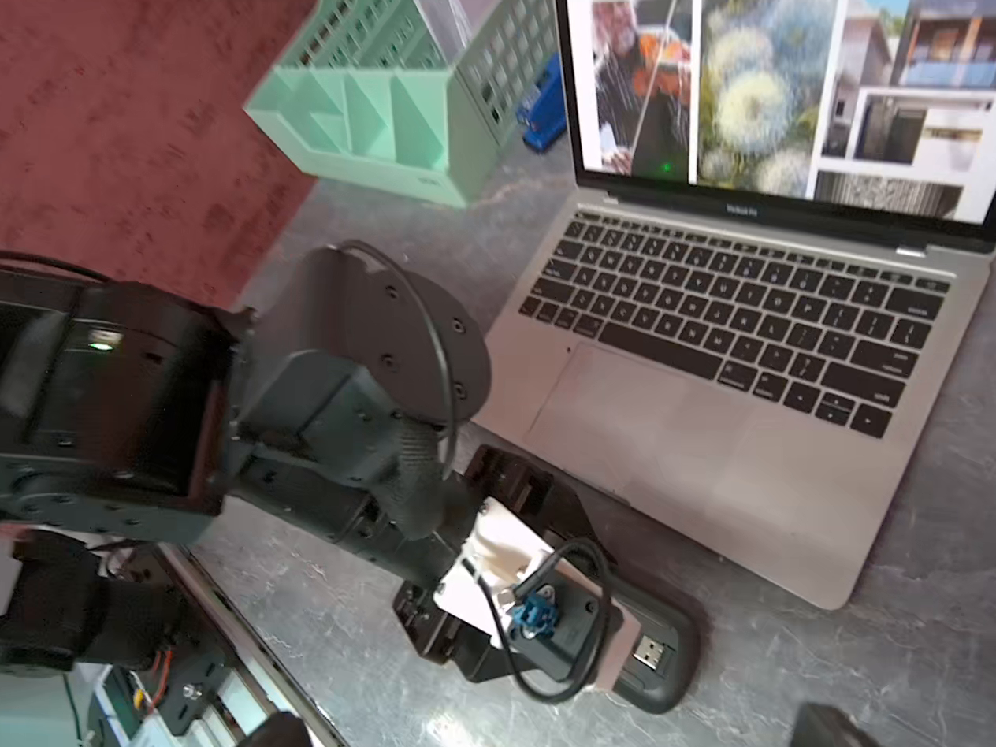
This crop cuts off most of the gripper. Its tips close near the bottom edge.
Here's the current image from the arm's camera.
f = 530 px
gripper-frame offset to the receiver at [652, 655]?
Right by 0.056 metres, down by 0.139 metres, forward by 0.146 metres.
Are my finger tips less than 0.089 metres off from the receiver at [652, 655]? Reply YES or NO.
NO.
